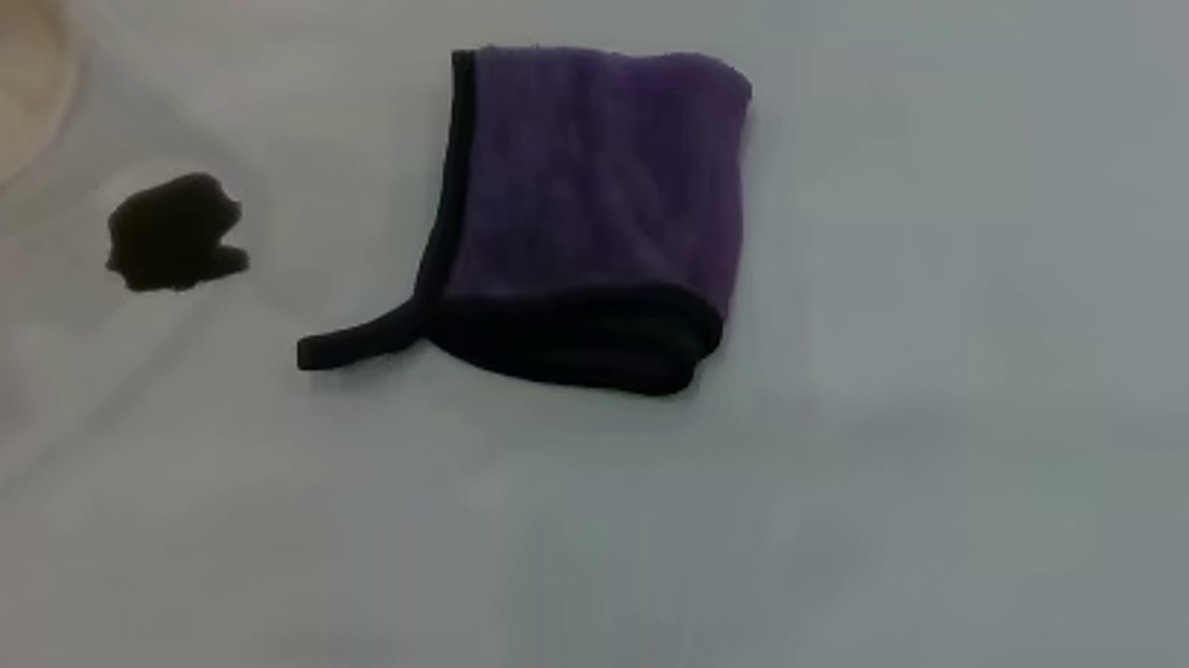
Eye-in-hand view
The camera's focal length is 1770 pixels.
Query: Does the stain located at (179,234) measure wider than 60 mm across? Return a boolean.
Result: false
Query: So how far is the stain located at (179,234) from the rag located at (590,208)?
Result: 141 mm
